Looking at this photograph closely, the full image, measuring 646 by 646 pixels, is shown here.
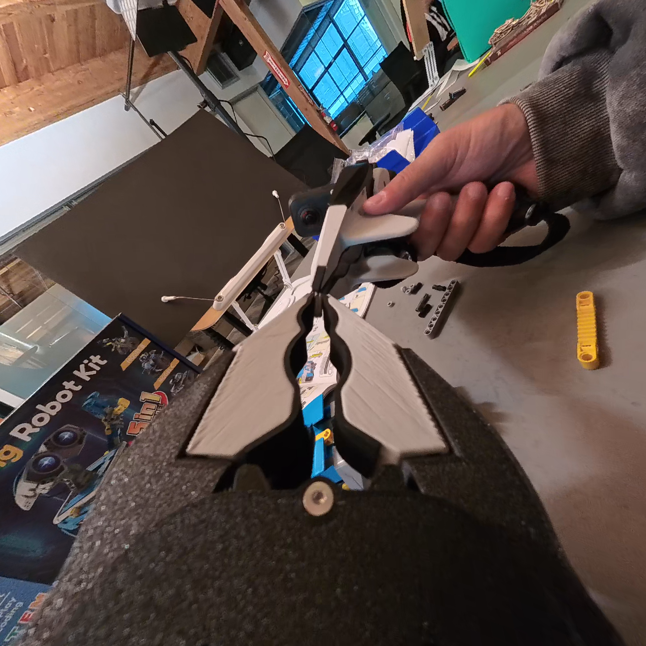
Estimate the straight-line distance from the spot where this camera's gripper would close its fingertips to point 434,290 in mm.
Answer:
195

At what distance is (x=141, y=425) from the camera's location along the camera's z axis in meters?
0.353

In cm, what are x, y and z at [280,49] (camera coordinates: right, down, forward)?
(-72.8, -464.1, 460.2)

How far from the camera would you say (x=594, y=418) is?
0.140m

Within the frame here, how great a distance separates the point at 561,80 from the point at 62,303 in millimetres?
4486

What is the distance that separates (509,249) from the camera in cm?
22.9

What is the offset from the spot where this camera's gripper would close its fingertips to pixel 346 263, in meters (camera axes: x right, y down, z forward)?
(0.016, -0.027, 0.037)

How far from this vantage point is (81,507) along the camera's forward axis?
302 millimetres

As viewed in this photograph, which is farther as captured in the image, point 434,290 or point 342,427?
point 434,290

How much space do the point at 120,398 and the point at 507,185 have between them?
0.452 meters

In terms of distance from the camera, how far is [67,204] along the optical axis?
3108mm

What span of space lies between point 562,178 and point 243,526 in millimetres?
257

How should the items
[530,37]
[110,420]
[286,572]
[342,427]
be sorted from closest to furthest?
[286,572] < [342,427] < [110,420] < [530,37]

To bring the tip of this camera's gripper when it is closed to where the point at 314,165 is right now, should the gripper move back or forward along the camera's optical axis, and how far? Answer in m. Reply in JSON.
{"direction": "forward", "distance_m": 1.528}

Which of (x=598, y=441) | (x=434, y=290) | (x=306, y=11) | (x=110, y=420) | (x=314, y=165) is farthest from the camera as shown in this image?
(x=306, y=11)

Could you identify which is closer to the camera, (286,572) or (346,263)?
(286,572)

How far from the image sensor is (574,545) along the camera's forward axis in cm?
11.8

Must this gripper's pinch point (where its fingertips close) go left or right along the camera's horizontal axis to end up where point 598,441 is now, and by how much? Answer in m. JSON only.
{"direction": "right", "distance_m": 0.136}

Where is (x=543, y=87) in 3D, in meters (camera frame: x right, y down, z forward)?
(0.139, -0.148, 0.170)

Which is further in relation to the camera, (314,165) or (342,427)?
(314,165)

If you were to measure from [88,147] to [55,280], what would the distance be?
4.220m

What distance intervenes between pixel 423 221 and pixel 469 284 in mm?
108

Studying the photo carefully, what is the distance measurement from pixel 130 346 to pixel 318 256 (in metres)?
0.329

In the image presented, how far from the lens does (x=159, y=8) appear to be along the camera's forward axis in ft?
2.099

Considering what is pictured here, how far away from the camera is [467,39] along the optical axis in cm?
98.9

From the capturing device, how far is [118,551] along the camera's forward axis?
48 millimetres

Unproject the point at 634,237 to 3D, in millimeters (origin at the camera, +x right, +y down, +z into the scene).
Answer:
(214, -59, 186)
